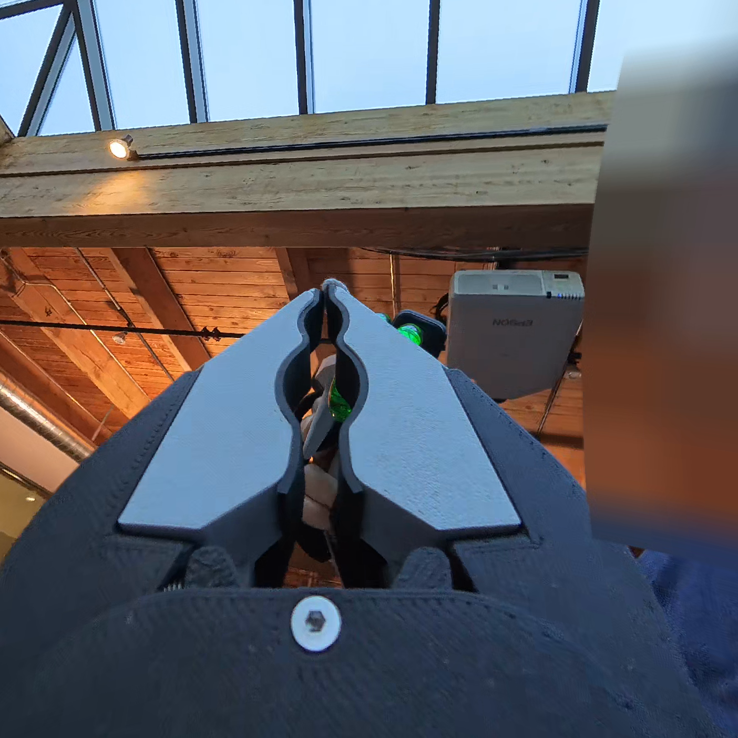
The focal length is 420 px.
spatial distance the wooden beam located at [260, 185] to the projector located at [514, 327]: 4.6 feet
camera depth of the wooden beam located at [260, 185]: 6.7 feet
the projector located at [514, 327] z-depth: 6.2 feet
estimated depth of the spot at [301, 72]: 8.4 feet
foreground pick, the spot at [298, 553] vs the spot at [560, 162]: the spot at [560, 162]
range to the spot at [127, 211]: 6.7 feet
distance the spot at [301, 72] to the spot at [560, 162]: 5.8 feet
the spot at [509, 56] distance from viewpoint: 8.2 feet
